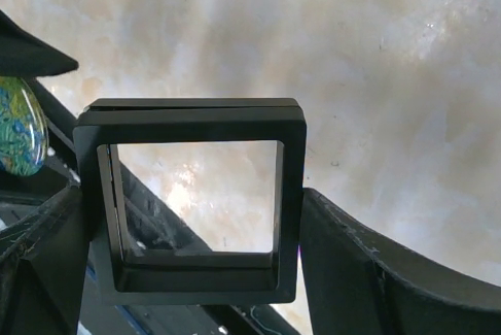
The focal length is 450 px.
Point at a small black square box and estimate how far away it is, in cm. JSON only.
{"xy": [143, 276], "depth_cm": 15.4}
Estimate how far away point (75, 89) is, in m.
0.31
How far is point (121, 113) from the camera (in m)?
0.14
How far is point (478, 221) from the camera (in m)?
0.17
